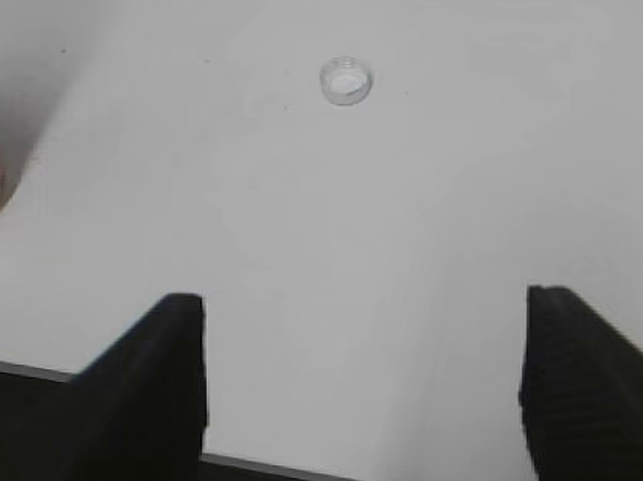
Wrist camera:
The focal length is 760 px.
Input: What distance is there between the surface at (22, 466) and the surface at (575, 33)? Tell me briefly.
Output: It's about 46.1 centimetres.
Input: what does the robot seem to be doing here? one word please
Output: reaching
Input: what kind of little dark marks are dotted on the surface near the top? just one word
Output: specks
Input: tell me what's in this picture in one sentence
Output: a small clear ring-shaped object sits on a white surface, with two dark gripper fingers at the bottom and part of something orange-brown at the left edge.
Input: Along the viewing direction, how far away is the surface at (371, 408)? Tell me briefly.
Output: About 36.0 centimetres from the camera.
